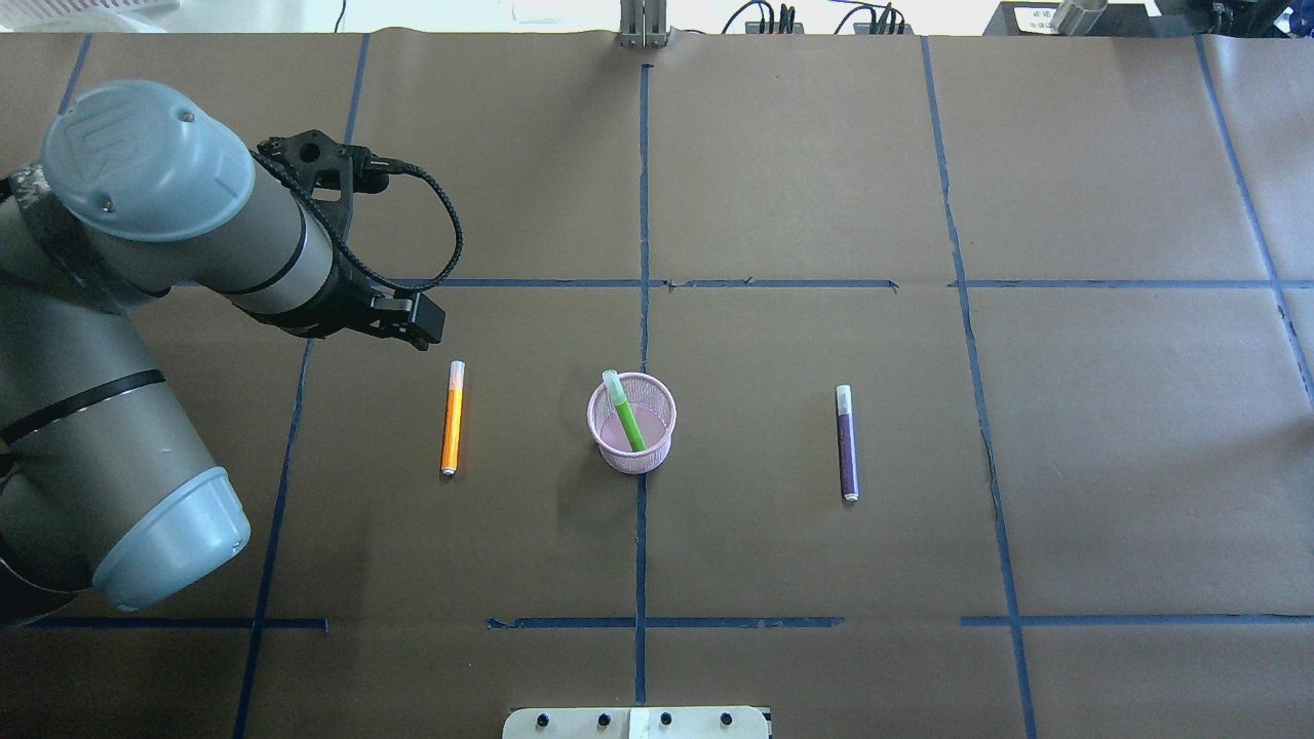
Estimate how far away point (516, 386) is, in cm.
85.2
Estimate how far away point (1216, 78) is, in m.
1.024
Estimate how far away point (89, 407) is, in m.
0.355
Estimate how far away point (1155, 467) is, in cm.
81.9
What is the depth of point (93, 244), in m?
0.347
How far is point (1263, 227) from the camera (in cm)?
93.3
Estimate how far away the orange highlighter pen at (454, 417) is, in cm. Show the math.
Edge pixels: (448, 475), (459, 359)
Physical span ≈ 13.7 cm
Span in pixels = √((459 - 448)² + (475 - 359)²) = 117 px
Focal length ≈ 720 px
Distance = focal length · physical span / span in pixels = 720 · 13.7 / 117 = 84.3 cm
